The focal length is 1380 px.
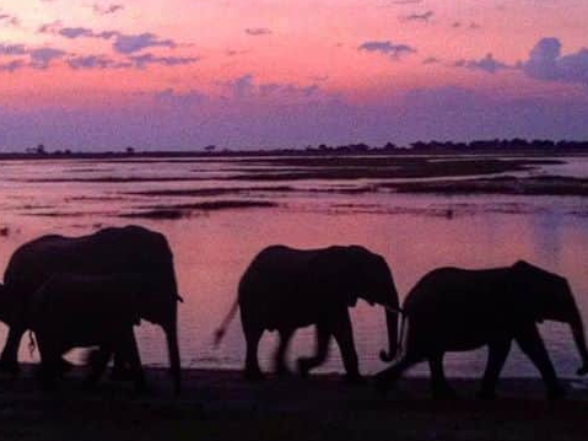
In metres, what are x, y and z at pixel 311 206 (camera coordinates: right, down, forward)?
(0.63, -0.49, 50.25)

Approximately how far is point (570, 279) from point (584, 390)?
1030 centimetres

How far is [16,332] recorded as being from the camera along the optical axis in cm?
1691

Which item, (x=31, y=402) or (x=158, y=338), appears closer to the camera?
(x=31, y=402)

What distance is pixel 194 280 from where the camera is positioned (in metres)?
27.1

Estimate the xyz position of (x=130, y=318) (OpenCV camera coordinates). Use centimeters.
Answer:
(-174, 105, 1490)

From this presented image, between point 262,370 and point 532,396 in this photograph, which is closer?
point 532,396

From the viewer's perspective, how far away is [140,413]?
12963 millimetres

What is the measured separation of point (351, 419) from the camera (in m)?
12.6

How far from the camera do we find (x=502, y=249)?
31.4 m

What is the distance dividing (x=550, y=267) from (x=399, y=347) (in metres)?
11.8

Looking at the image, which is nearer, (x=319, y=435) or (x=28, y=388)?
(x=319, y=435)

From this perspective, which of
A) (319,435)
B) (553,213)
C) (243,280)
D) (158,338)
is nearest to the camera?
(319,435)

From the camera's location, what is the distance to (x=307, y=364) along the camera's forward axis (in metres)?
16.9

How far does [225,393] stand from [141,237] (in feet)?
12.4

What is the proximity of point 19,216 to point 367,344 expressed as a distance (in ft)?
99.2

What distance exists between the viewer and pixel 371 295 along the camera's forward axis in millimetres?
16670

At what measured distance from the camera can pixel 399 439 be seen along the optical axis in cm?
1137

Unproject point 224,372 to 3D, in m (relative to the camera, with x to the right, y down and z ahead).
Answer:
(-0.86, 1.88, 17.20)

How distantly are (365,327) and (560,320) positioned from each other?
649 cm

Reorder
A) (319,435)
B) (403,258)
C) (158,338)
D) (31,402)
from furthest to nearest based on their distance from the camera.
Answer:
(403,258)
(158,338)
(31,402)
(319,435)

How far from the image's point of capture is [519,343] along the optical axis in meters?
14.4

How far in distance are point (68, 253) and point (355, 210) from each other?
1185 inches
